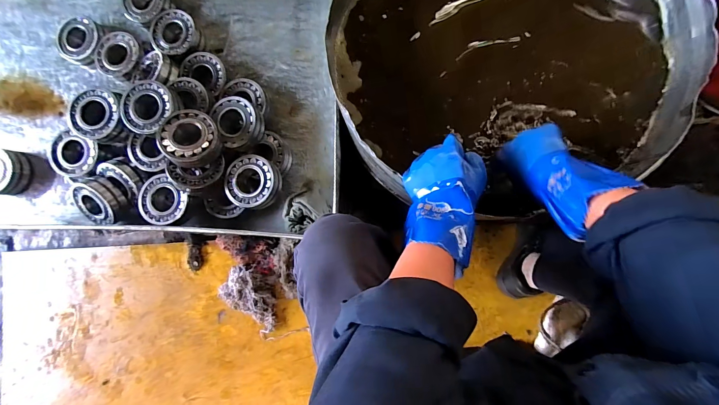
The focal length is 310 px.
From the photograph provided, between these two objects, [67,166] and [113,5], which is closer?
[67,166]

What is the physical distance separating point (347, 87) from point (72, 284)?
974 millimetres

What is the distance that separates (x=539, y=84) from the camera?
551mm

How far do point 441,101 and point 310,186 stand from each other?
33.6cm

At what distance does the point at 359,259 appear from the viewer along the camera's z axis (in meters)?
0.37

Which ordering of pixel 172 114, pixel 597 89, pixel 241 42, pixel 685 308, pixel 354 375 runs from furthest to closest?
pixel 241 42
pixel 172 114
pixel 597 89
pixel 685 308
pixel 354 375

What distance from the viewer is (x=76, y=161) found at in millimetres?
692

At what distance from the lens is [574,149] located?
53.5 centimetres

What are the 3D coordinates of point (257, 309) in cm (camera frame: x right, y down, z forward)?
(-26.4, 27.5, 80.9)

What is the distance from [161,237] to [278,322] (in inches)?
15.92

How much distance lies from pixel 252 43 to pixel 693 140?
1088mm

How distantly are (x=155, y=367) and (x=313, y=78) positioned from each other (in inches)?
35.03

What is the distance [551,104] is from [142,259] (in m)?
1.03

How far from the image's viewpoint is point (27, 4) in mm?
742

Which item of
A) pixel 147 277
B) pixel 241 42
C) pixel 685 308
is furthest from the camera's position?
pixel 147 277

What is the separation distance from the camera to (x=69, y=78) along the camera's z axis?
755mm

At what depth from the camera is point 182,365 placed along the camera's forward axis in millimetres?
857

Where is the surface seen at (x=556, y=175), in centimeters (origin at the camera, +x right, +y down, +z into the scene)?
(25.8, -3.6, 41.1)

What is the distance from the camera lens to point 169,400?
33.14 inches

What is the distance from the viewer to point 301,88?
0.74m

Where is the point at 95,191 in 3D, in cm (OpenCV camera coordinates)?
(-55.6, -2.2, 66.1)

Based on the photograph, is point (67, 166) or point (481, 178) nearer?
point (481, 178)

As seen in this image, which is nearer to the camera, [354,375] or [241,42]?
[354,375]
